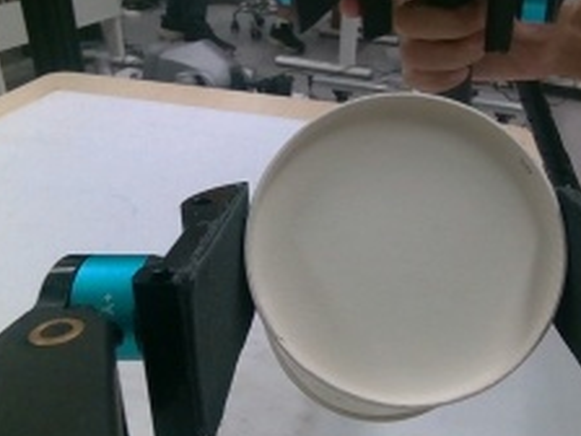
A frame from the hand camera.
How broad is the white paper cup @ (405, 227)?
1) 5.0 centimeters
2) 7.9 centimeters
1
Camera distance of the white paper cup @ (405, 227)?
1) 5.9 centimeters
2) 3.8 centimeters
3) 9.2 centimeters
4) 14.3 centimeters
3
